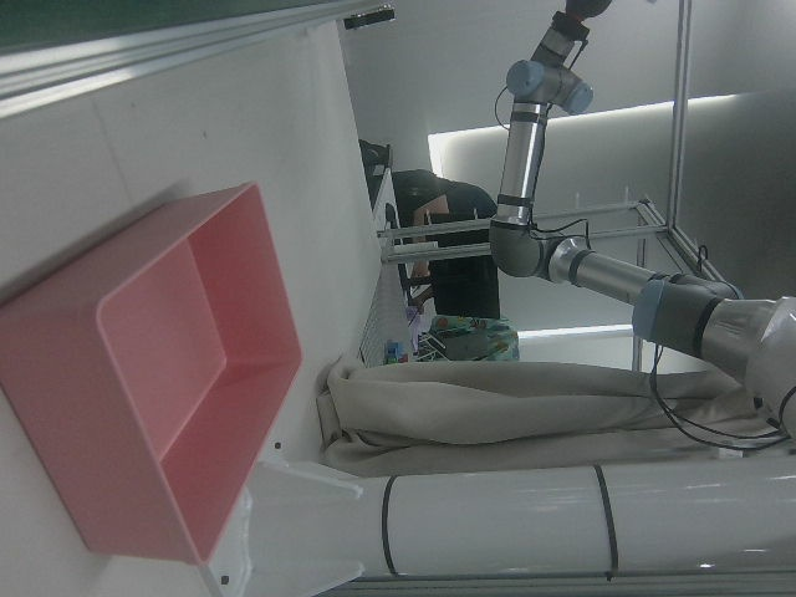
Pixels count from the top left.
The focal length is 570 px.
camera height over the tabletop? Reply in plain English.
The camera is 0.345 meters above the tabletop.
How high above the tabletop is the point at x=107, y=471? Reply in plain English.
Relative to the tabletop, the height of the point at x=107, y=471 is 0.057 meters.
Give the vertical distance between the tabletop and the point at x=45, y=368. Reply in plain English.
The point at x=45, y=368 is 0.046 meters above the tabletop.
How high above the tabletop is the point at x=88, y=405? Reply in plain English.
Relative to the tabletop, the height of the point at x=88, y=405 is 0.067 meters.
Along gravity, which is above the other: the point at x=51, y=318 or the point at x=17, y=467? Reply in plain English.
Of the point at x=51, y=318 and the point at x=17, y=467, the point at x=51, y=318 is higher.
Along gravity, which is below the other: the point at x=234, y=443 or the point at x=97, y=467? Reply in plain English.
The one that's lower is the point at x=97, y=467.
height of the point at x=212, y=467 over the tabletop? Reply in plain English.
The point at x=212, y=467 is 0.063 meters above the tabletop.
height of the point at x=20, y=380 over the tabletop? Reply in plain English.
The point at x=20, y=380 is 0.020 meters above the tabletop.
